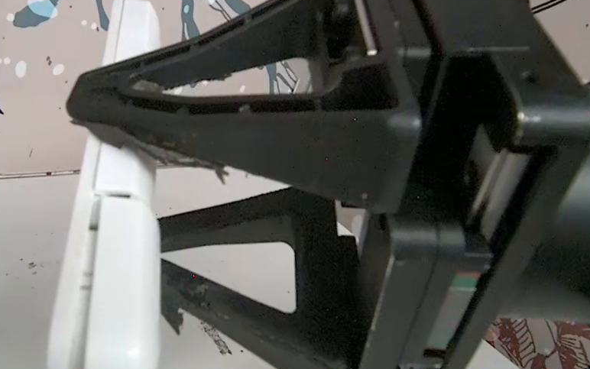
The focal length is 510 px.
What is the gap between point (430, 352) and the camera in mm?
140

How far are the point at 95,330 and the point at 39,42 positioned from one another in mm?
449

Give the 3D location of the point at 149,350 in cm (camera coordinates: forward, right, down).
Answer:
(9.2, -2.7, 2.8)

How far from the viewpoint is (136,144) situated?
0.113 metres

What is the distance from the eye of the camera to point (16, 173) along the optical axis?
492mm

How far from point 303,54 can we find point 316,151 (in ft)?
0.153

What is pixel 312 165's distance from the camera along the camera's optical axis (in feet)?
0.336

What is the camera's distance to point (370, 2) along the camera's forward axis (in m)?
0.116

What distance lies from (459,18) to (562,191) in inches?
1.44

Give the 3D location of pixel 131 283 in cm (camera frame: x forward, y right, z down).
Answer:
(9.5, -3.1, 1.7)

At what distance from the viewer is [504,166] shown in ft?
0.344

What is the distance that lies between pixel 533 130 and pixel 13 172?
515 millimetres

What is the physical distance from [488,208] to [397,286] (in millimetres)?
24

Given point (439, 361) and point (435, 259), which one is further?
point (439, 361)

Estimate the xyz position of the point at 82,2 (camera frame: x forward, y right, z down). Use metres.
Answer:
(0.468, -0.207, -0.167)

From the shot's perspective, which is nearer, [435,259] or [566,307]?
[435,259]

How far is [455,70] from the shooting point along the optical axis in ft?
0.352

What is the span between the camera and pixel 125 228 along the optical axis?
0.334ft

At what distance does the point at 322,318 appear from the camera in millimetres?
154

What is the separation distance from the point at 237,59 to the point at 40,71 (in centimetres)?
41.7
